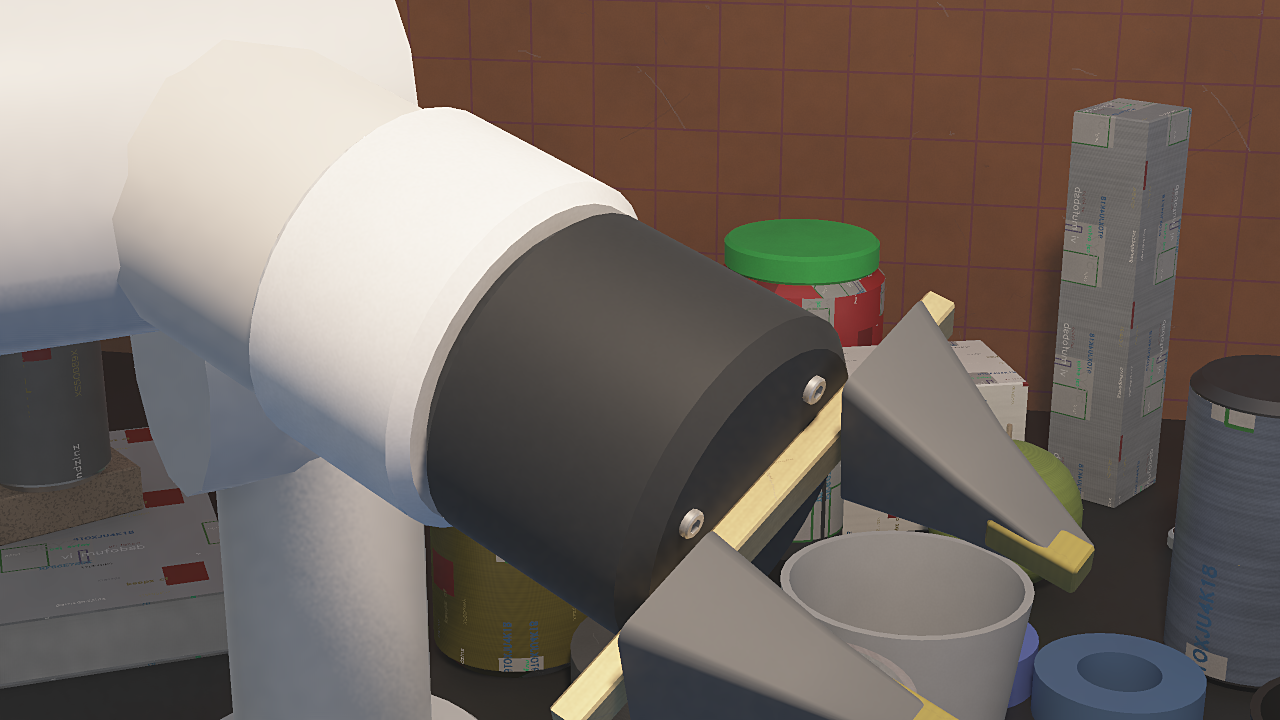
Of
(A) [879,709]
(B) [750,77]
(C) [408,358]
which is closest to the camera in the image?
(A) [879,709]

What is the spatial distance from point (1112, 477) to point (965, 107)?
28.5cm

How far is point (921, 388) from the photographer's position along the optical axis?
1.030 feet

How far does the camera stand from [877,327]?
950 millimetres

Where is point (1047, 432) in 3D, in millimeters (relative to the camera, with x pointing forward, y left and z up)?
(1010, -221, -39)

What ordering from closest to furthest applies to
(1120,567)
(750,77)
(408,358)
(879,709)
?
(879,709) < (408,358) < (1120,567) < (750,77)

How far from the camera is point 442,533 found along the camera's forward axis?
73.6cm

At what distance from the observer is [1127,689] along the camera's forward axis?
0.732 metres

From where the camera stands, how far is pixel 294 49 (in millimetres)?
364

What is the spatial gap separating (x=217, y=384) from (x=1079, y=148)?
1.619 ft

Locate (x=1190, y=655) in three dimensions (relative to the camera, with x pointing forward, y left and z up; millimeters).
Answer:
(745, -220, -118)

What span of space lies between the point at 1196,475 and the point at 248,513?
37.3cm

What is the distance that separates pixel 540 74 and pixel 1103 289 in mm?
406

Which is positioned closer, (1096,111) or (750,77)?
(1096,111)

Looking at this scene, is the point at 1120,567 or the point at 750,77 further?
the point at 750,77

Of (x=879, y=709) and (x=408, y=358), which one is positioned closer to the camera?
(x=879, y=709)

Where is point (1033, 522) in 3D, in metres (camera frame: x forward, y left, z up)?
(0.306, -0.065, -0.027)

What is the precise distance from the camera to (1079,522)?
2.660ft

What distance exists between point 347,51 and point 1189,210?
0.820 meters

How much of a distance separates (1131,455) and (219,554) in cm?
43.8

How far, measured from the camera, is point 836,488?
0.816m

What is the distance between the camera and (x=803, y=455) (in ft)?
1.045

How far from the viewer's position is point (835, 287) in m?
0.927
